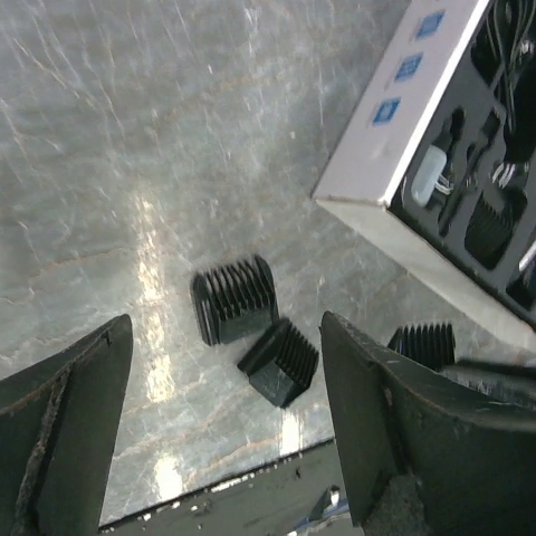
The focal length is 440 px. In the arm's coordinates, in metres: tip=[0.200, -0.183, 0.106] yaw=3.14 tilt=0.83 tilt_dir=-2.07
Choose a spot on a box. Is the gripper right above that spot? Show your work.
Box: pixel (392, 139)
Where the gripper would land: (141, 276)
Gap right in the picture: about 0.127 m
Gap up in the picture: about 0.072 m
Picture right, in the arm's axes = (cos(yaw), sin(yaw)) = (cos(3.14), sin(3.14)) = (-1.000, 0.002)
Picture up, in the arm's axes = (-sin(yaw), cos(yaw)) = (-0.002, -1.000)
Move = gap right * picture right + gap up * picture up = 0.127 * (-1.000, 0.002) + 0.072 * (-0.002, -1.000) = (-0.127, -0.072) m
New position = tip + move = (0.200, -0.183) + (-0.127, -0.072) = (0.073, -0.255) m
Distance to move = sqrt((-0.127)^2 + (-0.072)^2) = 0.146 m
Lined up (within 0.02 m)? 0.146 >= 0.02, so no
